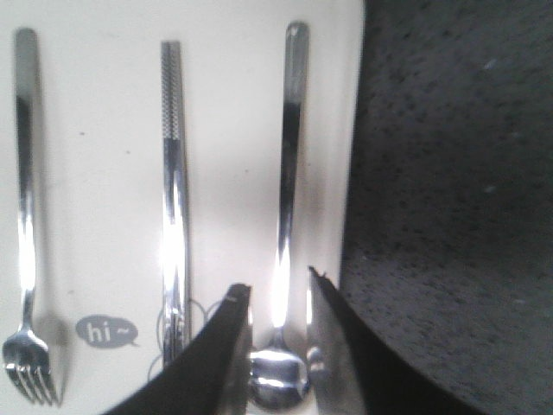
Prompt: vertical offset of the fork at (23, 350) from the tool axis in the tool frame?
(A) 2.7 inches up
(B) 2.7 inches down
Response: (B)

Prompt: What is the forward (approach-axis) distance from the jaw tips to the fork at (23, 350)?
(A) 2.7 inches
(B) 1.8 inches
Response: (A)

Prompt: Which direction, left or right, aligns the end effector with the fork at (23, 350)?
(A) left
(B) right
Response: (A)

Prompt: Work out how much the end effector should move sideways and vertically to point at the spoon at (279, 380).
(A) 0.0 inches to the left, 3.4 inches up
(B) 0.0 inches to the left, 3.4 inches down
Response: (B)

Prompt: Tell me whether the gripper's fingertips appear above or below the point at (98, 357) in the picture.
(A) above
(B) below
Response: (A)

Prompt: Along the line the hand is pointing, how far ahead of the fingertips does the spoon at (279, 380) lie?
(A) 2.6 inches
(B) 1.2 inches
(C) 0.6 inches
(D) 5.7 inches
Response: (A)

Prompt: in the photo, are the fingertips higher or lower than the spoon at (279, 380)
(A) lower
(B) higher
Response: (B)

